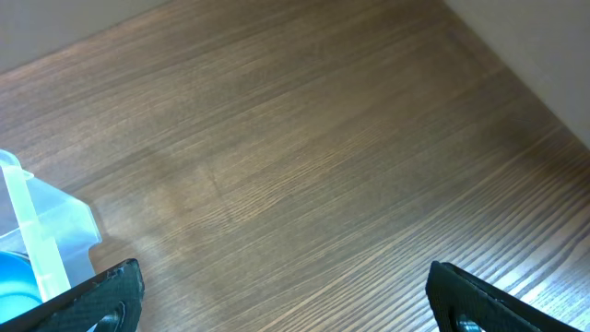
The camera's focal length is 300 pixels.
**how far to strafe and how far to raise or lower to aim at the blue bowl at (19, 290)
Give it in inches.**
11.0 left; 6.7 down

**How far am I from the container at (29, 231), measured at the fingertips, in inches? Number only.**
10.3

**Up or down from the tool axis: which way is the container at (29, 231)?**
down

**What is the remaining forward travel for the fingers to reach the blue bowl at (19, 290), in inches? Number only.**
5.9

